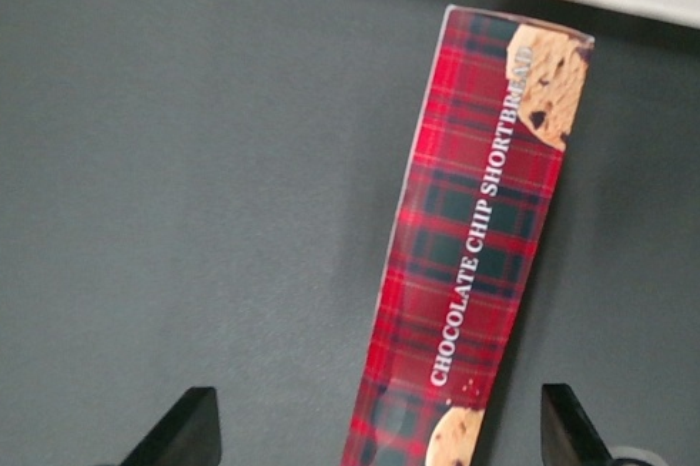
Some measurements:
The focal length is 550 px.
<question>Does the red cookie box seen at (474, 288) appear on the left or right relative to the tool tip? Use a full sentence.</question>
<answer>With the gripper as reference, the red cookie box seen at (474, 288) sits to the right.</answer>
